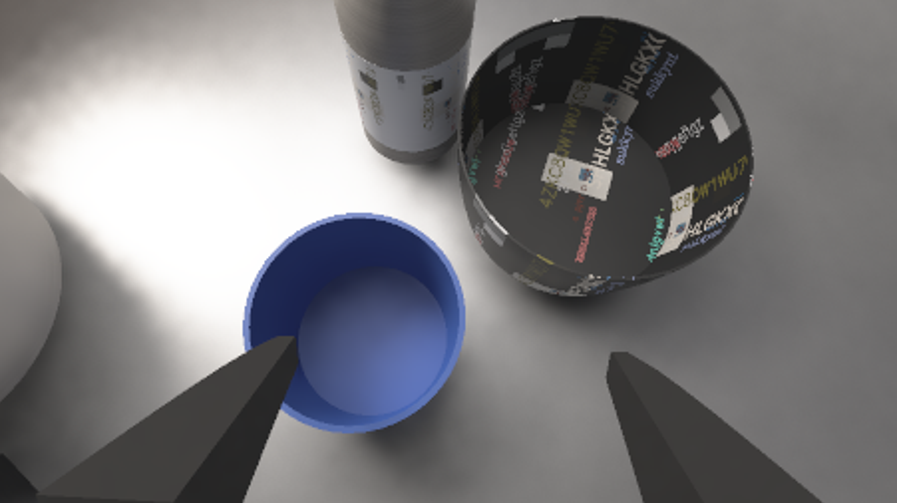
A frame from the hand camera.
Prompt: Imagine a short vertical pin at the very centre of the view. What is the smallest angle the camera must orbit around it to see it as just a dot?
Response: 17 degrees

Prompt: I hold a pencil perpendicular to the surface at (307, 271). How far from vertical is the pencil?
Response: 87 degrees

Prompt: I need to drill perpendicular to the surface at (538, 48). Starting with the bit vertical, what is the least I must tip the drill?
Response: 86 degrees

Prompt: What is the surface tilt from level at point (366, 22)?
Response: 60 degrees

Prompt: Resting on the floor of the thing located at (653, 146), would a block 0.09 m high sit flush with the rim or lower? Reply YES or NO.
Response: NO

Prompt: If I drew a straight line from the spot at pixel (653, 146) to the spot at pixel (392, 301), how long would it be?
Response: 0.18 m

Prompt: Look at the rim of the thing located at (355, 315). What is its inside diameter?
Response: 0.08 m

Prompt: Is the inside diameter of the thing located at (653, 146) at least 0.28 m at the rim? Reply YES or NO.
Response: NO

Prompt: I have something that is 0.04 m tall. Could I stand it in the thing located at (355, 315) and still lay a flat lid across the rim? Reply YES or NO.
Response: YES

